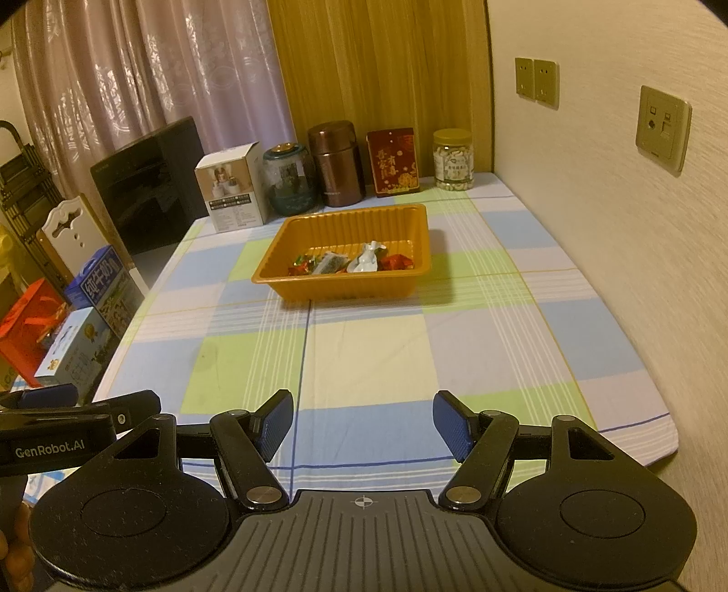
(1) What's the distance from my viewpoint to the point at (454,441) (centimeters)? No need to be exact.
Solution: Around 10 cm.
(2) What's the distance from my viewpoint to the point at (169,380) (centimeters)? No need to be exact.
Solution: Around 46 cm.
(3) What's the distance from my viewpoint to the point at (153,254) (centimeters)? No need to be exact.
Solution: Around 103 cm.
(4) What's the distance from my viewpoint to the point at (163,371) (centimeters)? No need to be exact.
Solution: Around 48 cm.
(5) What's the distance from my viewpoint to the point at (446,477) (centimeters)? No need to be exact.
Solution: Around 31 cm.
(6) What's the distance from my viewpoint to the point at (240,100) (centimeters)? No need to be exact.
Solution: Around 137 cm.
